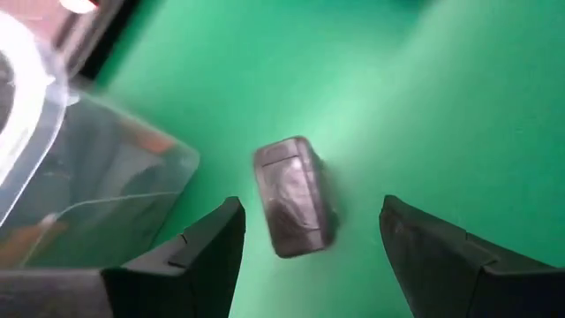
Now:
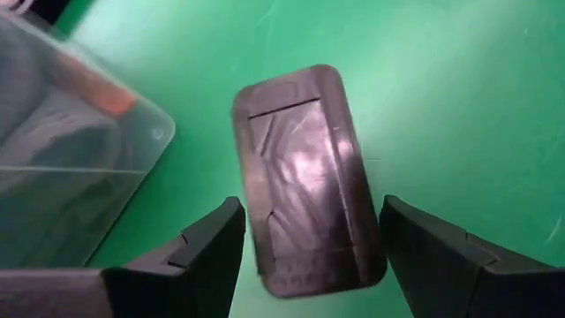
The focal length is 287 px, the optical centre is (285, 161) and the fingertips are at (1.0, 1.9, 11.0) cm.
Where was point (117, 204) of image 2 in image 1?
[161, 216]
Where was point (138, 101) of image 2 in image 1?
[173, 142]
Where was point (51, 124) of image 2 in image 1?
[127, 169]
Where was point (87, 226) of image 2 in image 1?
[143, 232]
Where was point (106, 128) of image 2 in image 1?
[156, 165]
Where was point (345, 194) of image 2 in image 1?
[315, 204]
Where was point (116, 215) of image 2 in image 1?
[159, 223]
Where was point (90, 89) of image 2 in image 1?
[140, 137]
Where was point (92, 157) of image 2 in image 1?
[149, 186]
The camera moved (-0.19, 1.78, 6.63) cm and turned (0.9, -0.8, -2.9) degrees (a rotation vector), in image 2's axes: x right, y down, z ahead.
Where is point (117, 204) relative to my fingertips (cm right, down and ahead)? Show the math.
Same point in image 1: (161, 216)
Lens distortion: small
Corrected for the turn = (161, 216) rotated by (-0.9, 0.8, 2.9) degrees = (163, 214)
Shift in x = 163 - 117 = 46 px
Pixels from centre = 163 - 285 = -122 px
Depth = (focal length × move right - pixels from centre × move ahead) / shift = (287 × (-0.19) - (-122) × 6.63) / 46 = (-54.53 - (-808.86)) / 46 = 754.33 / 46 = 16.4 cm
Right of the camera = (x - centre x) × depth / focal length = (117 - 285) × 16.4 / 287 = -9.6 cm
Down from the camera = (y - centre y) × depth / focal length = (204 - 161) × 16.4 / 287 = 2.5 cm
Offset = (right, down, depth) - fingertips = (-9.6, 2.5, 16.4) - (1.0, 1.9, 11.0) = (-10.6, 0.6, 5.4) cm
If I closed now, would that point be between the fingertips? no
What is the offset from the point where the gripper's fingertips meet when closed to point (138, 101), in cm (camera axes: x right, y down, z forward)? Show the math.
Same point in image 1: (173, 142)
Lens distortion: small
Corrected for the turn = (173, 142) rotated by (-0.9, 0.8, 2.9) degrees = (179, 141)
Shift in x = 179 - 138 = 41 px
Pixels from centre = 179 - 285 = -106 px
Depth = (focal length × move right - pixels from centre × move ahead) / shift = (287 × (-0.19) - (-106) × 6.63) / 41 = (-54.53 - (-702.78)) / 41 = 648.25 / 41 = 15.8 cm
Right of the camera = (x - centre x) × depth / focal length = (138 - 285) × 15.8 / 287 = -8.1 cm
Down from the camera = (y - centre y) × depth / focal length = (101 - 161) × 15.8 / 287 = -3.3 cm
Offset = (right, down, depth) - fingertips = (-8.1, -3.3, 15.8) - (1.0, 1.9, 11.0) = (-9.1, -5.2, 4.8) cm
If I closed now, would that point be between the fingertips? no
